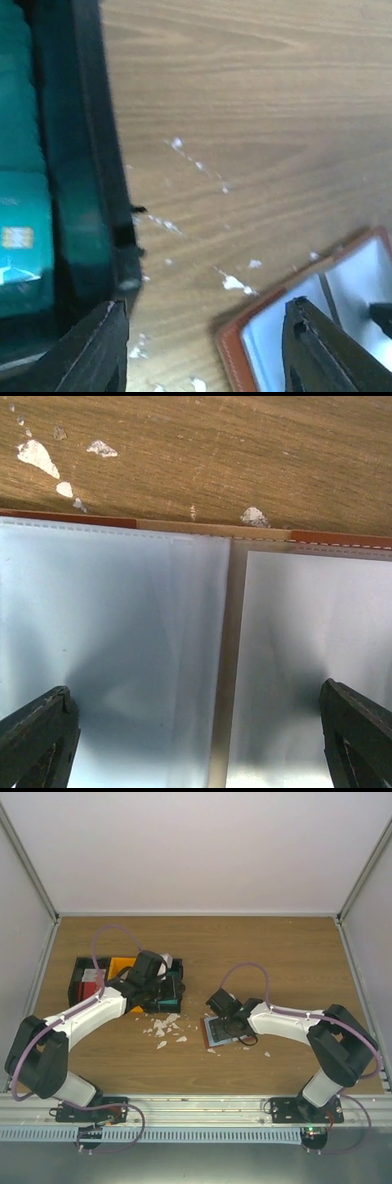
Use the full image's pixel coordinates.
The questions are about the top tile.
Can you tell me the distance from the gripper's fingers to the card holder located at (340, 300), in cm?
Distance is 20.4 centimeters.

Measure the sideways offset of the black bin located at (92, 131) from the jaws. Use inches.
Approximately 1.4 inches left.

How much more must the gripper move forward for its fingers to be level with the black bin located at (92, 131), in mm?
About 52 millimeters.

